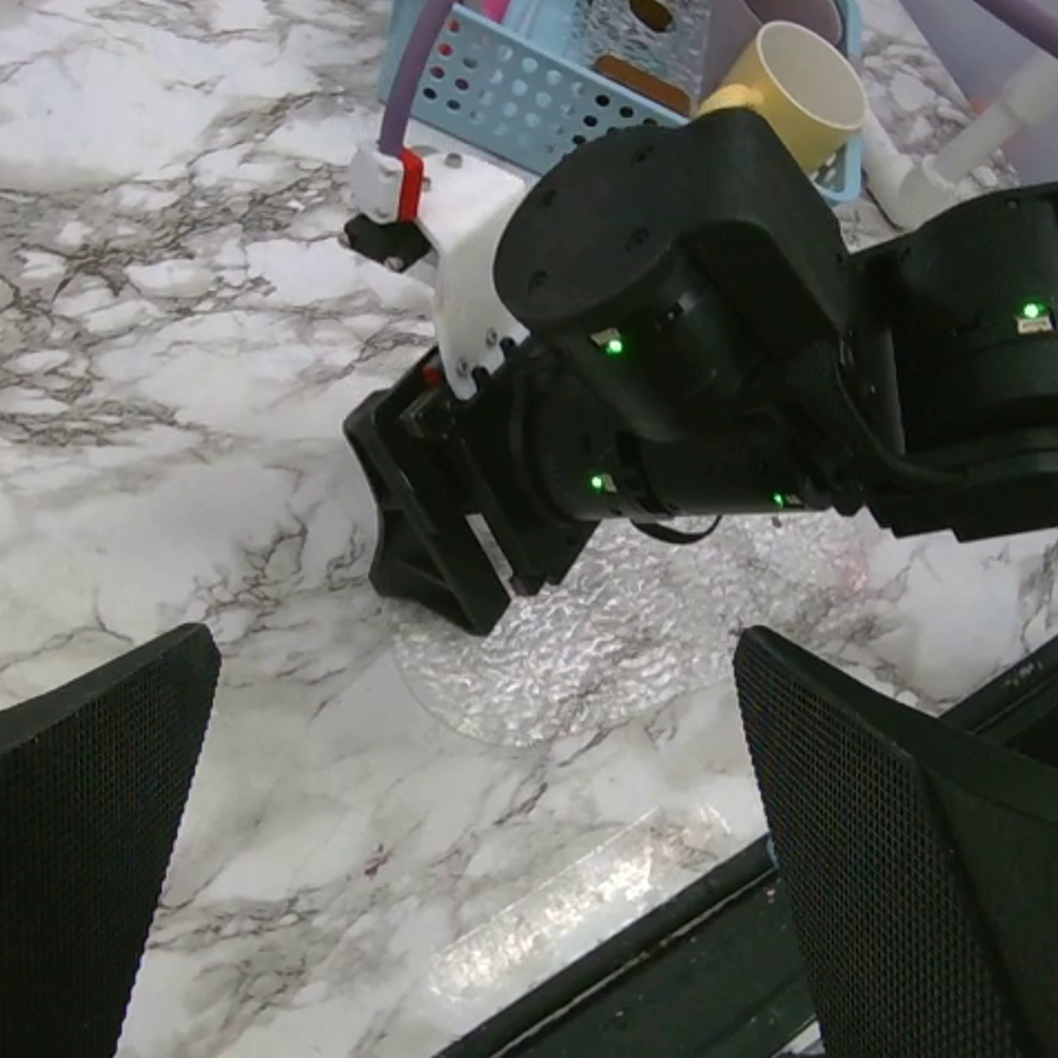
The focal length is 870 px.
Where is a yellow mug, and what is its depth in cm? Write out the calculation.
Position in the image: (788, 76)
Edge pixels: (736, 63), (859, 129)
Apparent size = sqrt((859 - 736)^2 + (129 - 63)^2) = 140 px
Physical size: about 8.4 cm
Depth = focal length * physical size / apparent size = 870 * 8.4 / 140 = 52.2 cm
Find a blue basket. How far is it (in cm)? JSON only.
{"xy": [502, 92], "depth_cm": 48.6}
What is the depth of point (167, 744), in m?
0.130
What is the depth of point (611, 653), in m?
0.434
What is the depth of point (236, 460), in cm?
40.0
